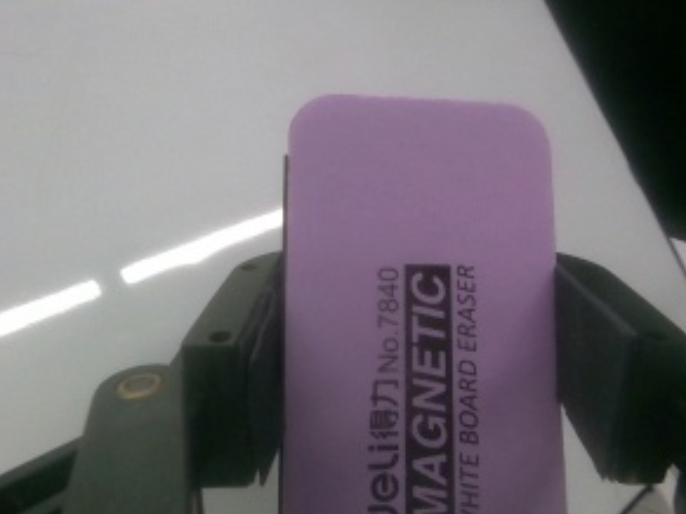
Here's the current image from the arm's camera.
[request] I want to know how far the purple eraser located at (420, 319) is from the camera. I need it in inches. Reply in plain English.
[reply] Relative to the camera, the purple eraser located at (420, 319) sits at a depth of 3.6 inches.
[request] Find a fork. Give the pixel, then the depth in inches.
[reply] I can't find the fork in this picture.
